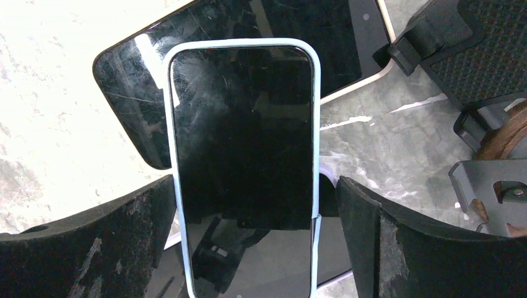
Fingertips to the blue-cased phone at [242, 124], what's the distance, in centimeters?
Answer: Approx. 3.4 centimeters
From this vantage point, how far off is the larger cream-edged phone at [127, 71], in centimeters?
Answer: Approx. 14.1 centimeters
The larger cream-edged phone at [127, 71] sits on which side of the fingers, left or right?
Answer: Left
